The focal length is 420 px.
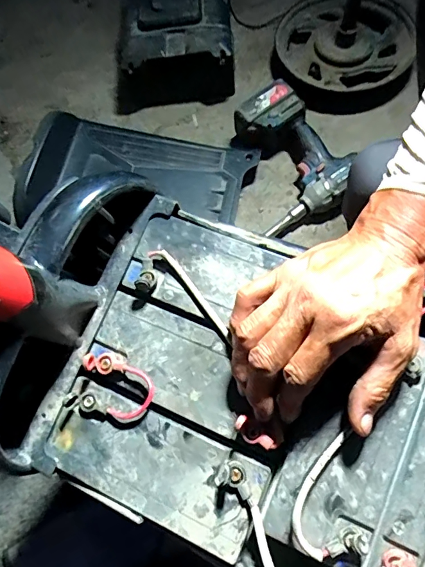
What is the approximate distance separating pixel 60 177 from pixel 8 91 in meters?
0.351

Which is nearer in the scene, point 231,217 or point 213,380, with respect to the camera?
point 213,380

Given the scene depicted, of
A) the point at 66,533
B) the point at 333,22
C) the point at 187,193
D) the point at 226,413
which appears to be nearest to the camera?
the point at 226,413

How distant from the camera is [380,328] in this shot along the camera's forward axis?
0.272 meters

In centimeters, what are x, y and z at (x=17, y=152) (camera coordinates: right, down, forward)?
(-39.1, -26.1, 83.7)

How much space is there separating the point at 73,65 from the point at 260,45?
40.2 cm

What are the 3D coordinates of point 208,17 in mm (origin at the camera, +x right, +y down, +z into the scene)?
(-7, -477, 750)

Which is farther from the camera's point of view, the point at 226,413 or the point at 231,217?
the point at 231,217

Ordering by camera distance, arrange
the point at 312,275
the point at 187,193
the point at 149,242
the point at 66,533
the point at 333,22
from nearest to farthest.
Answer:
1. the point at 312,275
2. the point at 149,242
3. the point at 66,533
4. the point at 187,193
5. the point at 333,22

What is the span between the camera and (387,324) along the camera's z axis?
27.3 cm

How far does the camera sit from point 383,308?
271 millimetres

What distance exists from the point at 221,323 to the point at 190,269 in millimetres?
53

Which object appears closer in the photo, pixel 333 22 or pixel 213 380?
pixel 213 380

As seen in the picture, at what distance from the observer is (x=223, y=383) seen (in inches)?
13.02

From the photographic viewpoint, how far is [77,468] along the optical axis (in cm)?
33.6

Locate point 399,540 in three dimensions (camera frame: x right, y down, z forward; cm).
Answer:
(12.7, 17.5, 28.5)

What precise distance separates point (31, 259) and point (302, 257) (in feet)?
0.639

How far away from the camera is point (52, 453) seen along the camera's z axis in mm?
339

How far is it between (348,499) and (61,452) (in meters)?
0.225

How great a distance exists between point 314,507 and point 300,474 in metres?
0.023

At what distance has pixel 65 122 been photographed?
73.1 cm

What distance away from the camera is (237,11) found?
36.57 inches

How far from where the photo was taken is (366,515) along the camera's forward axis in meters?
0.292
